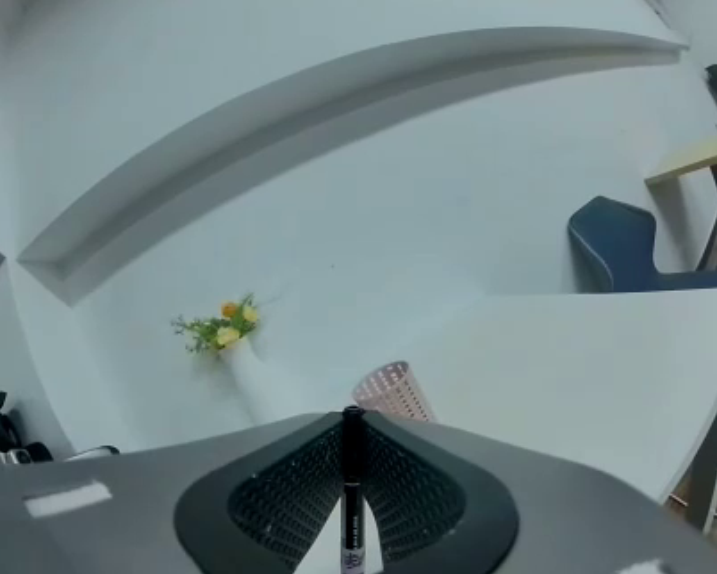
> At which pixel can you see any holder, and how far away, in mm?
column 393, row 391, 317 millimeters
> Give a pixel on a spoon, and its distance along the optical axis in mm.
Spoon not visible
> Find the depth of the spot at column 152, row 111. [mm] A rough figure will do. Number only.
484
